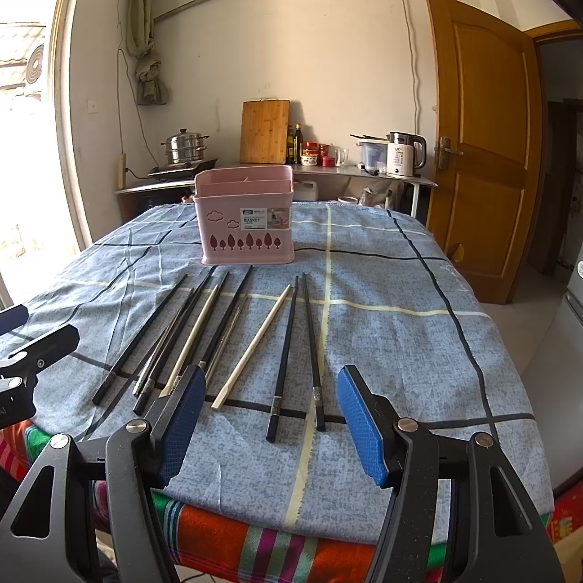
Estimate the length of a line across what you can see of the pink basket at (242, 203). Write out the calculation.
Physical size ≈ 13.7 cm
Opposite edges: (197, 216), (290, 214)
Size in pixels = √((290 - 197)² + (216 - 214)²) = 93 px
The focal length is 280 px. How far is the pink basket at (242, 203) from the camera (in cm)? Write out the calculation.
Distance = focal length · physical size / size in pixels = 280 · 13.7 / 93 = 41.2 cm
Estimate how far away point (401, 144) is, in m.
1.06
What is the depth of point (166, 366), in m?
0.25
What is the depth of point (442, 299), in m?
0.31
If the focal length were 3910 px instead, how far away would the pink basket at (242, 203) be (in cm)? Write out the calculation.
Distance = focal length · physical size / size in pixels = 3910 · 13.7 / 93 = 576.0 cm
